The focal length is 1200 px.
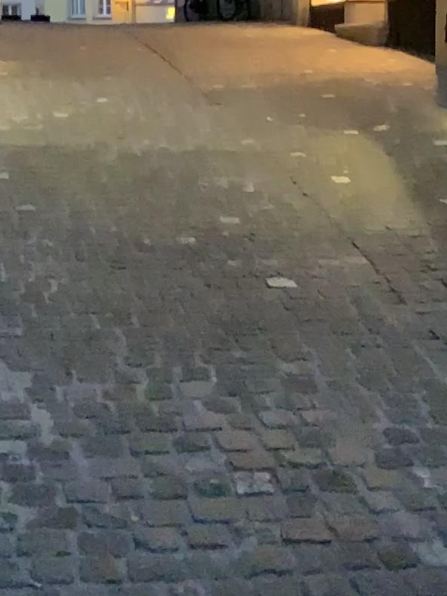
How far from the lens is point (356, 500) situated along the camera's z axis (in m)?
2.78

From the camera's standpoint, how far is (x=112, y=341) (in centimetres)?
362

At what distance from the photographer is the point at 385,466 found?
9.67 feet

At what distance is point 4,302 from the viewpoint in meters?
3.91

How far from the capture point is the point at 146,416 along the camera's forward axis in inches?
124

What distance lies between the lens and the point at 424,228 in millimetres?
4928
